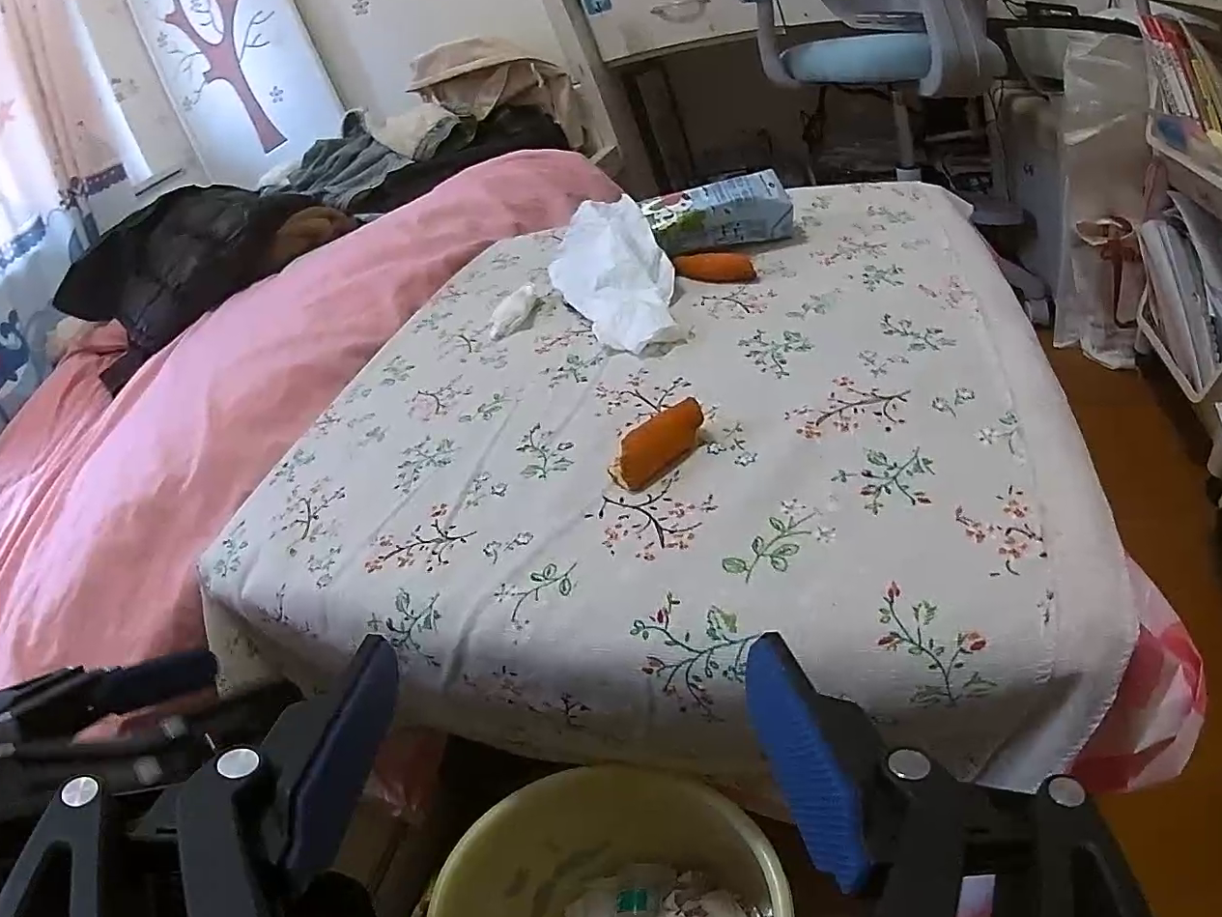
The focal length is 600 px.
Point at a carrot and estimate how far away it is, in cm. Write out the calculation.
Pixel: (667, 435)
Endpoints: (614, 477), (701, 407)
Size in pixels = sqrt((701 - 614)^2 + (477 - 407)^2) = 112 px
Real size ≈ 5.3 cm
Depth = focal length * real size / size in pixels = 600 * 5.3 / 112 = 28.4 cm
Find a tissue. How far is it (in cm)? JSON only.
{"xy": [612, 273], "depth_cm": 39.8}
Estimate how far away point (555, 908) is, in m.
0.405
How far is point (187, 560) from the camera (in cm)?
36.0
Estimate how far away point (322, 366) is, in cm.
49.0
